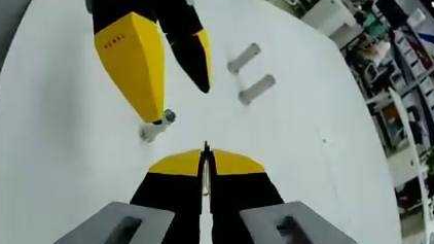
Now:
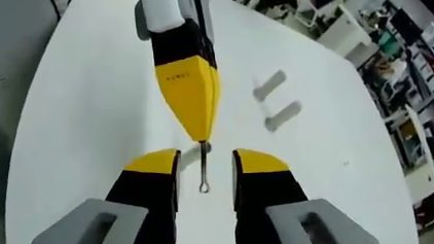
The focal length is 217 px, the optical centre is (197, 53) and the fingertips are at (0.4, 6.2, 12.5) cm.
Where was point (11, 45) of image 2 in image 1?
out of view
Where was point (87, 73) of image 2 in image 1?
[59, 48]
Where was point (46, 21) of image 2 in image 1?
out of view
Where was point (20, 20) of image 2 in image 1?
out of view
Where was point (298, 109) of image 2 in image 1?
[272, 82]
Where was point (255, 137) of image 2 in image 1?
[229, 112]
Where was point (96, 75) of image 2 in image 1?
[66, 50]
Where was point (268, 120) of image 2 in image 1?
[242, 94]
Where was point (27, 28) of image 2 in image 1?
[2, 7]
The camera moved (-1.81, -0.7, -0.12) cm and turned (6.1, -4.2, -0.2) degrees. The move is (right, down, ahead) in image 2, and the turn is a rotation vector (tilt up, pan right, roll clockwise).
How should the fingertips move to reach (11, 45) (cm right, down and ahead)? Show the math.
Match in image 1: out of view, so can't triangulate
Depth: about 17.4 cm
Right of the camera: about -20.5 cm
Down from the camera: about -0.8 cm
Offset = (right, down, depth) - fingertips = (-20.5, -0.8, 17.4) - (0.4, 6.2, 12.5) = (-20.9, -7.0, 4.9) cm
Between the fingers? no
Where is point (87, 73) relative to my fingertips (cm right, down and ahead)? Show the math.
Match in image 1: (59, 48)
Lens distortion: too large to triangulate
Depth: about 24.3 cm
Right of the camera: about -13.6 cm
Down from the camera: about 2.5 cm
Offset = (right, down, depth) - fingertips = (-13.6, 2.5, 24.3) - (0.4, 6.2, 12.5) = (-14.0, -3.7, 11.8) cm
Between the fingers? no
